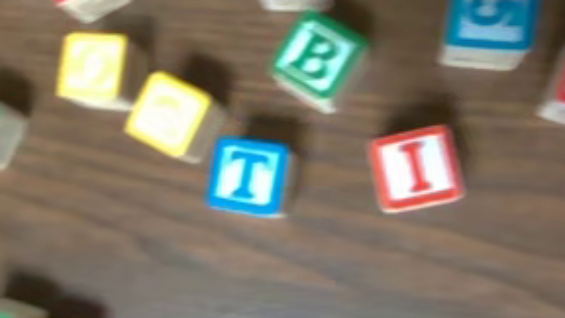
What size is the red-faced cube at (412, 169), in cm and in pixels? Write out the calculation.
Real size ≈ 3.2 cm
Edges: (375, 177), (458, 161)
Size in the image = √((458 - 375)² + (177 - 161)²) = 85 px
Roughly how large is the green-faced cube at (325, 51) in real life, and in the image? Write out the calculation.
Real size ≈ 3.3 cm
Edges: (298, 97), (341, 27)
Size in the image = √((341 - 298)² + (97 - 27)²) = 82 px
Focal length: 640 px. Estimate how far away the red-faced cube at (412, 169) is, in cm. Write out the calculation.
Distance from the camera = focal length × real size / size in the image = 640 × 3.2 / 85 = 24.1 cm
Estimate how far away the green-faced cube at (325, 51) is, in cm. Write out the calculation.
Distance from the camera = focal length × real size / size in the image = 640 × 3.3 / 82 = 25.8 cm
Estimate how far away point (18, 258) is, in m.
0.331
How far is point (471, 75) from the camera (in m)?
0.274
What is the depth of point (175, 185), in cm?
30.9
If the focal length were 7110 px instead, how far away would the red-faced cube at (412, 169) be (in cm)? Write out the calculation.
Distance from the camera = focal length × real size / size in the image = 7110 × 3.2 / 85 = 267.7 cm
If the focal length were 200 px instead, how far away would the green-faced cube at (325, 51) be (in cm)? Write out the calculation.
Distance from the camera = focal length × real size / size in the image = 200 × 3.3 / 82 = 8.0 cm
